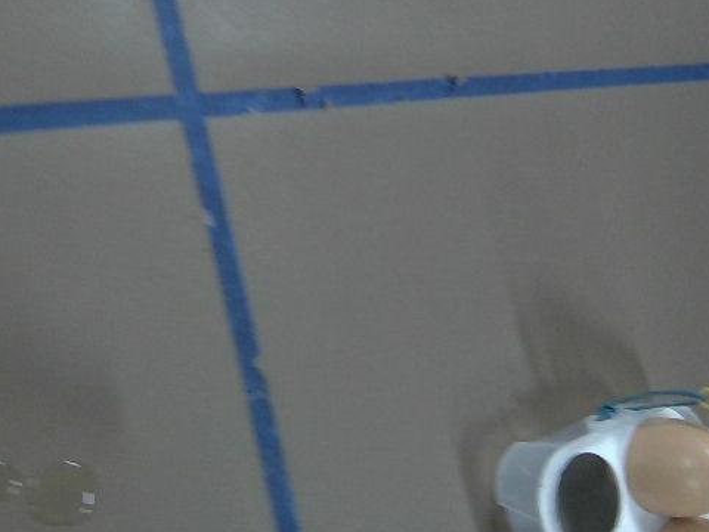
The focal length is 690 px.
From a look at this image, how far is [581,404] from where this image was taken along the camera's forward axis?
1.124 feet

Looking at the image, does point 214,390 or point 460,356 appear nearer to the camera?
point 214,390

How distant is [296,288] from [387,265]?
0.045 m

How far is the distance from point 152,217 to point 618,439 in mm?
220

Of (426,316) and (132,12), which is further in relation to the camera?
(426,316)

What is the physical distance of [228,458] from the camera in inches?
10.20

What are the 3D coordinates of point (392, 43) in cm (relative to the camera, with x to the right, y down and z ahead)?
(1.7, -10.2, 31.7)

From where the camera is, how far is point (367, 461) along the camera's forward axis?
287 mm

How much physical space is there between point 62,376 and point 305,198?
0.118 metres

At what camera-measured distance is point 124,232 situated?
25.2 centimetres

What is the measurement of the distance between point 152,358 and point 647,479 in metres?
0.214

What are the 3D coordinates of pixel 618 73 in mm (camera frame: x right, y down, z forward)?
(143, -104, 382)

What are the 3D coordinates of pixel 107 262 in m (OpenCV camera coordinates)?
(-0.091, -0.001, 0.247)

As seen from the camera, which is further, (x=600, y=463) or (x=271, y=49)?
(x=600, y=463)

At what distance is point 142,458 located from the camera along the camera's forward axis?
0.245 meters

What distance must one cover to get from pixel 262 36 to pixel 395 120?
69mm

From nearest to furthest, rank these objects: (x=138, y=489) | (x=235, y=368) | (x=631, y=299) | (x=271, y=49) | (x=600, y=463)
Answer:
(x=138, y=489), (x=235, y=368), (x=271, y=49), (x=600, y=463), (x=631, y=299)

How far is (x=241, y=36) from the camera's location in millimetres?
282

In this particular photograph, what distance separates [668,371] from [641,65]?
168 mm

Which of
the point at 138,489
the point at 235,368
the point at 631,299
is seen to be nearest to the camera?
the point at 138,489

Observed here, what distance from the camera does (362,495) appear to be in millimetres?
284

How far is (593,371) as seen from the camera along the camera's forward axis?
0.349 meters

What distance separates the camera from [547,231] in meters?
0.347
